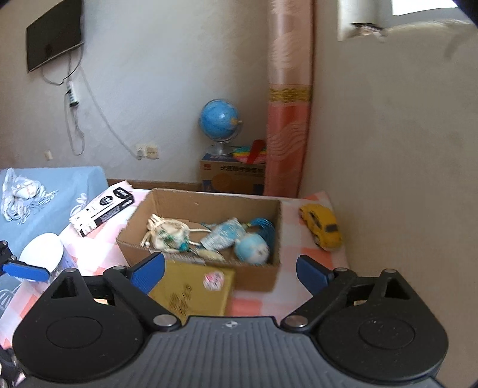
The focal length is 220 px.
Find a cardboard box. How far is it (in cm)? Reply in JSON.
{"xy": [206, 208], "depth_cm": 38.3}
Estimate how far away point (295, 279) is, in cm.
30.7
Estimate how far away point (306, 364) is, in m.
0.04
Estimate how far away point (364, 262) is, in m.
0.27
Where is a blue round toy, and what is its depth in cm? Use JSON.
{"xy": [220, 121], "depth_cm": 98.6}
